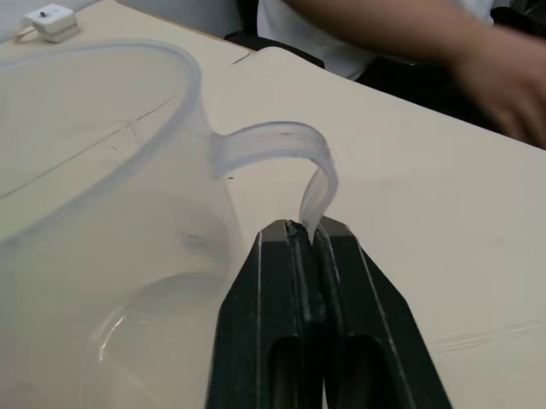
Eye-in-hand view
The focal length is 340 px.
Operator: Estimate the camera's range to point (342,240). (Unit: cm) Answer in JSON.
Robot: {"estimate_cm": 7.2}
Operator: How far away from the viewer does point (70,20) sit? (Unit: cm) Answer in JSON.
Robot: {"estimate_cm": 39.9}
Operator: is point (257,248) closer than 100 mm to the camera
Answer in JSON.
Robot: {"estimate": true}
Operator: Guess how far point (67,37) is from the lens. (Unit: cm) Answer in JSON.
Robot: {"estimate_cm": 40.8}
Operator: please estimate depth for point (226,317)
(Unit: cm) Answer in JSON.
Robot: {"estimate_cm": 6.1}
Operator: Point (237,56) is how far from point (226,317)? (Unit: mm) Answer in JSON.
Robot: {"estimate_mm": 306}
